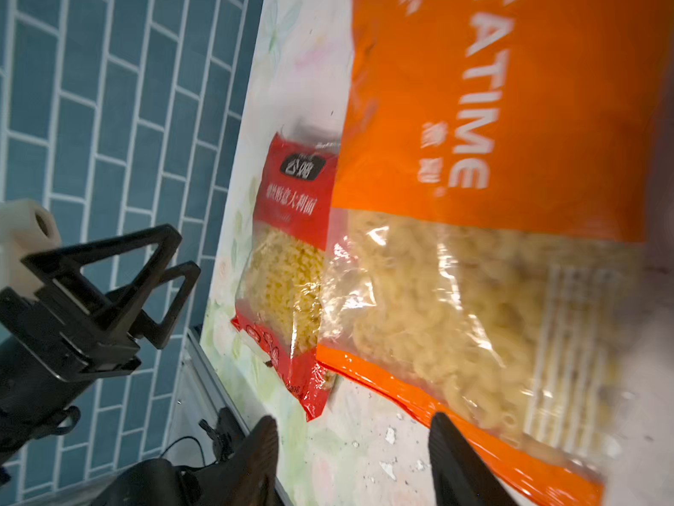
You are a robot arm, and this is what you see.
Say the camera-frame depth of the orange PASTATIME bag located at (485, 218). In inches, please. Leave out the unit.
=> 5.2
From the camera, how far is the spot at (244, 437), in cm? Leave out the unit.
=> 8.3
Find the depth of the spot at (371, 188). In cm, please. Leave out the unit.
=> 17.9
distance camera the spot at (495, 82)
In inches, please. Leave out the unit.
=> 4.8
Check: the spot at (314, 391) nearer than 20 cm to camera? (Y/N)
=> N
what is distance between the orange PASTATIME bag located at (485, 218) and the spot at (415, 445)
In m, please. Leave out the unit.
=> 0.163
